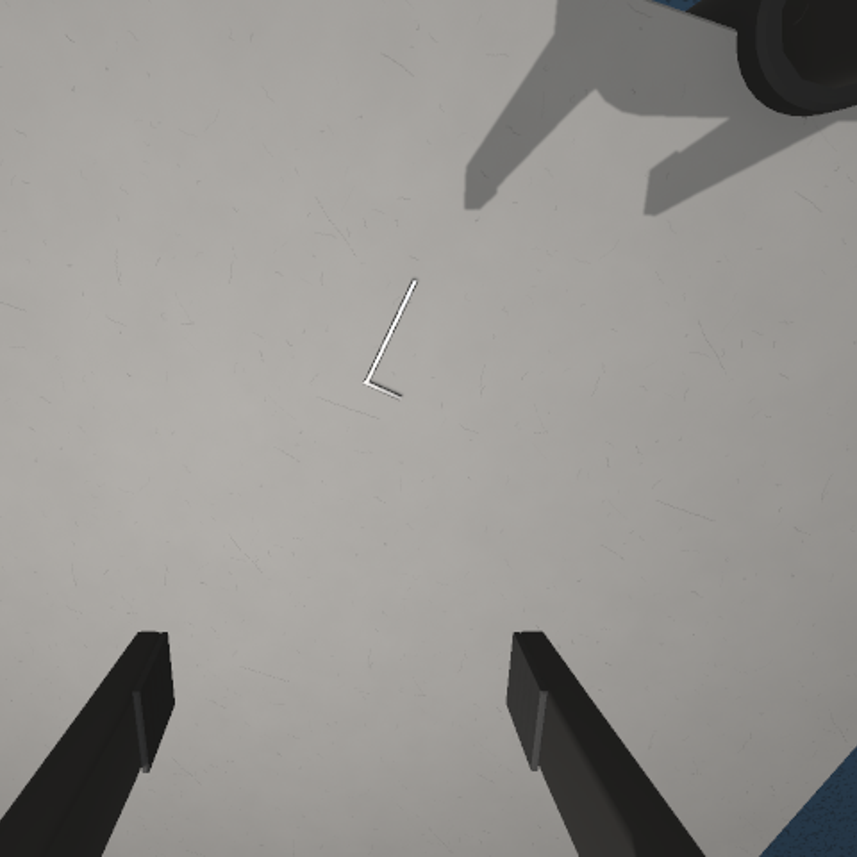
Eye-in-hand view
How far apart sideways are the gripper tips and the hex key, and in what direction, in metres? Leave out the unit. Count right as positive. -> 0.029
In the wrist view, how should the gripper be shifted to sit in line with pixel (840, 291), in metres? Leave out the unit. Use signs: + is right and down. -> [0.305, -0.053]
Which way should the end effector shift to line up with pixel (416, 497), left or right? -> right
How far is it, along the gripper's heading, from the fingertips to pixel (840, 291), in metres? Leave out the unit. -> 0.265
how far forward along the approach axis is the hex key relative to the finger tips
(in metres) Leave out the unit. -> 0.284
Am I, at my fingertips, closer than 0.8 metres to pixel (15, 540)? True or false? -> True.
